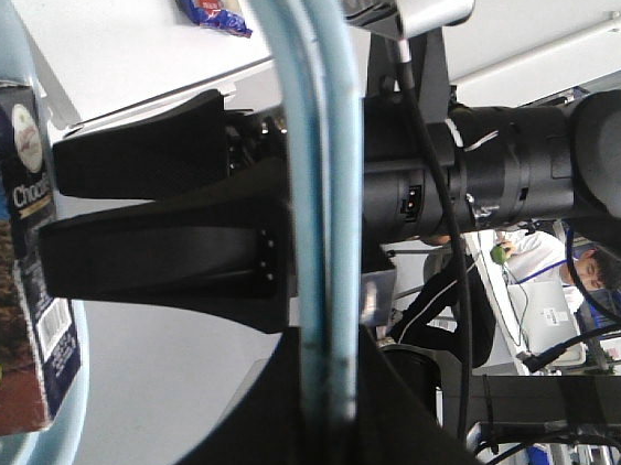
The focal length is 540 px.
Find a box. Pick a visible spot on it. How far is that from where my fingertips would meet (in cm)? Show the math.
Where the fingertips would meet: at (328, 361), depth ≈ 12.0 cm
Box: at (33, 343), depth ≈ 19.0 cm
Forward = object depth − fingertip depth = 19.0 − 12.0 = 7.0 cm
Right of the fingertips ≈ -10.2 cm
Down from the fingertips ≈ 1.1 cm
Total distance = √(forward² + right² + down²) = √(7.0² + (-10.2)² + 1.1²) = 12.4 cm
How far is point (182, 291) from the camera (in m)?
0.18
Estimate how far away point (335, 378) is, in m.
0.09
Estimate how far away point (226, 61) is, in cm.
70.6
